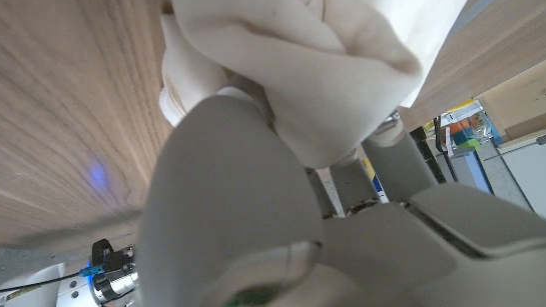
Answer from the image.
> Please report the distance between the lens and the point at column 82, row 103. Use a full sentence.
In camera coordinates, the point at column 82, row 103 has a depth of 12.7 cm.
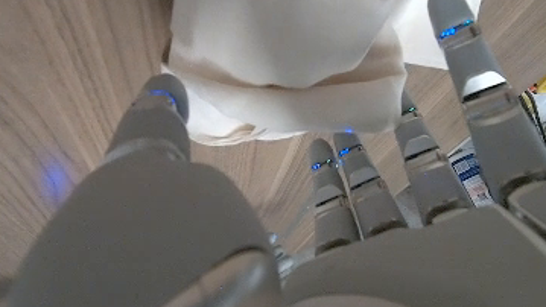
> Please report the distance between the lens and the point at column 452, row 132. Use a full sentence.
In camera coordinates, the point at column 452, row 132 has a depth of 48.4 cm.
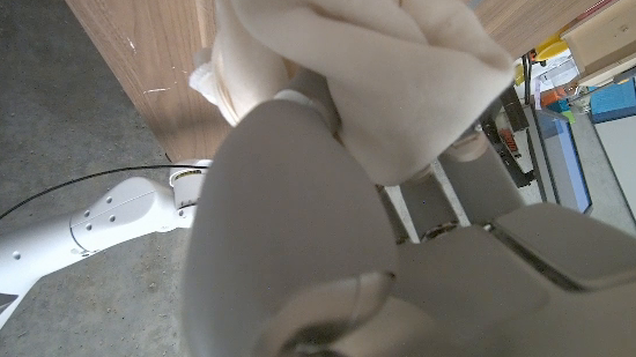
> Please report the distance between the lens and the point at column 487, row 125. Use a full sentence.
In camera coordinates, the point at column 487, row 125 has a depth of 80.4 cm.
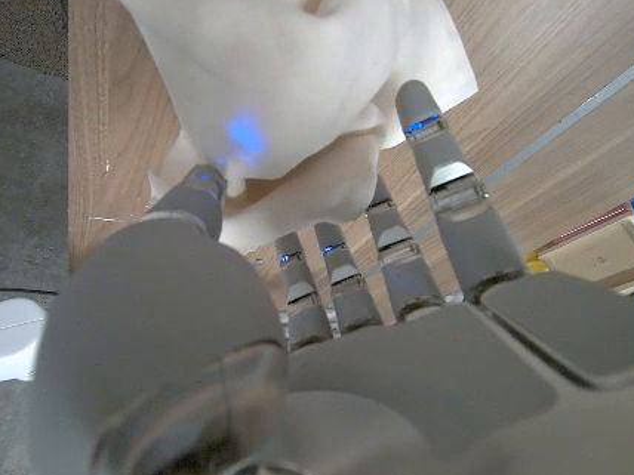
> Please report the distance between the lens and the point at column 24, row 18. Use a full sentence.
In camera coordinates, the point at column 24, row 18 has a depth of 86.0 cm.
